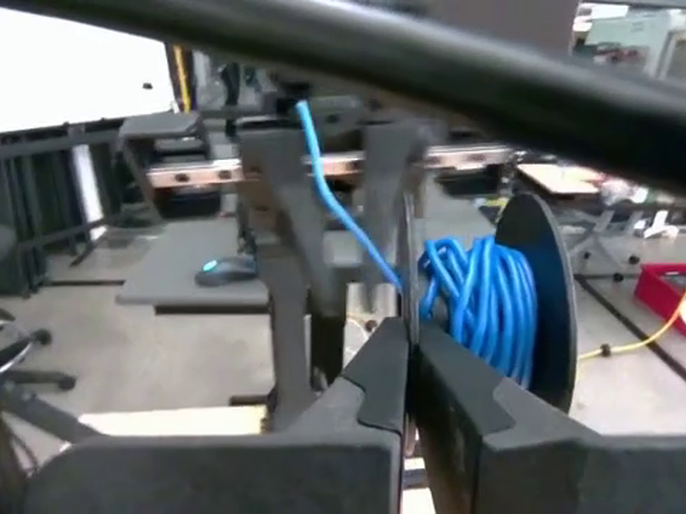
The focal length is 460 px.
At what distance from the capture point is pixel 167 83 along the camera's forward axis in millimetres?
2849

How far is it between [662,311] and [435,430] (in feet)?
9.937

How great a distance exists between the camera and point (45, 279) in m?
2.719

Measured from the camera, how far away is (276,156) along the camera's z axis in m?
0.207

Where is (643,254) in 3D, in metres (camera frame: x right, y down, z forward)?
(2.127, -0.016, 3.134)

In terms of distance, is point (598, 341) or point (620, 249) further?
point (620, 249)

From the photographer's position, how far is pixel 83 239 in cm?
304.7

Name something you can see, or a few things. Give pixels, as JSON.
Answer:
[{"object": "loose strand", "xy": [326, 196]}]

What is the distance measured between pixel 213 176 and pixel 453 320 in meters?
0.149

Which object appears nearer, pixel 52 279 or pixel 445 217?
pixel 445 217

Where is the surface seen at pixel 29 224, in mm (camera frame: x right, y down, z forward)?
(-1669, -172, 2527)

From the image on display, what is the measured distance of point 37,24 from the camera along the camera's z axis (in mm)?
2243

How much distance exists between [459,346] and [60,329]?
2.675 meters

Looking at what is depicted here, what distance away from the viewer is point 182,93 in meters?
2.673

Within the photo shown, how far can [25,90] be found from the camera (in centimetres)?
227.2

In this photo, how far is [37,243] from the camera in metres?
2.546

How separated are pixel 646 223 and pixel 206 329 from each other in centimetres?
316.6

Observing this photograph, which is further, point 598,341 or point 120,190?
point 120,190
